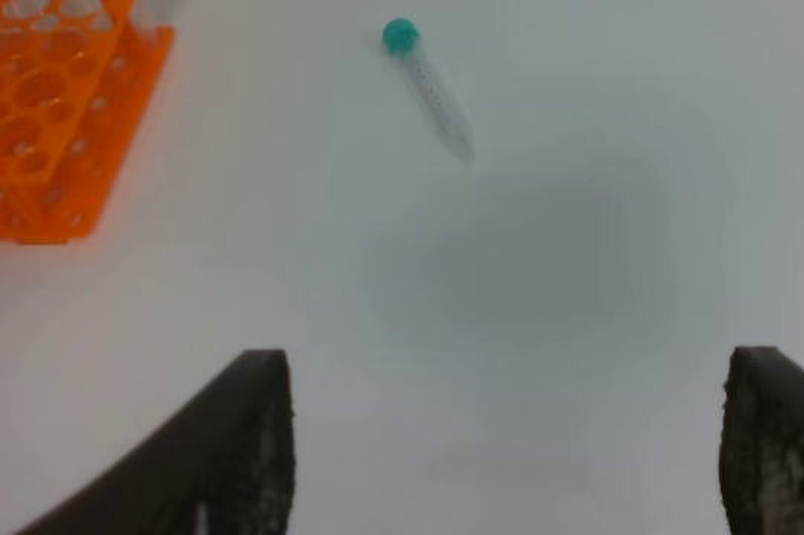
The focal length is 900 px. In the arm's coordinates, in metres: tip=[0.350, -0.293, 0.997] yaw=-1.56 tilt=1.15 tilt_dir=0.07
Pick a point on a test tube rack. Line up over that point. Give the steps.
Test tube rack: pixel (78, 75)
Going straight down, the gripper lands: below the image
Offset right in the image ≈ -0.234 m
Offset up in the image ≈ 0.326 m
Image right, in the arm's axes = (cos(yaw), sin(yaw)) = (cos(-1.56), sin(-1.56)) = (0.011, -1.000)
Image up, in the arm's axes = (-sin(yaw), cos(yaw)) = (1.000, 0.011)
Move = offset right × image right + offset up × image up = -0.234 × (0.011, -1.000) + 0.326 × (1.000, 0.011) = (0.323, 0.238) m
Goal = tip + move = (0.350, -0.293) + (0.323, 0.238) = (0.673, -0.055) m
Length of the move = √(0.323² + 0.238²) = 0.401 m
Lined up already (within 0.02 m)? 0.401 ≥ 0.02, so no
